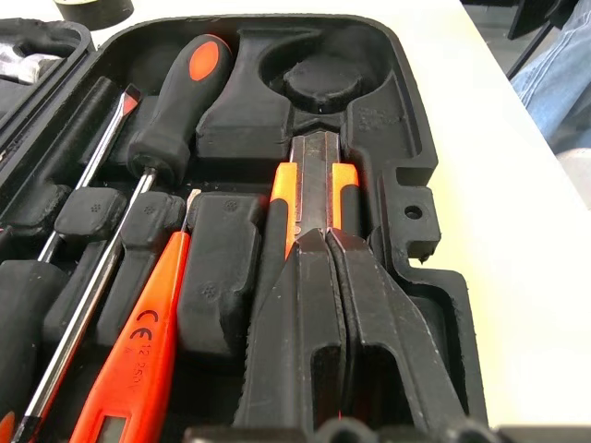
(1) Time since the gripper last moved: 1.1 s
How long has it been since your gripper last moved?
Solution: 1.1 seconds
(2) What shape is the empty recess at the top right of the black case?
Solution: The empty recess is round.
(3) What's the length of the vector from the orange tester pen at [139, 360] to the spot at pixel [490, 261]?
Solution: Somewhere around 11.3 cm.
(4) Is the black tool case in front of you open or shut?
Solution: The tool case is open.
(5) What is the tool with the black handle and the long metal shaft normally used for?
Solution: It is a screwdriver, normally used for tightening or loosening screws.
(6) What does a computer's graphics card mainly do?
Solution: It mainly processes and produces the images shown on a display.
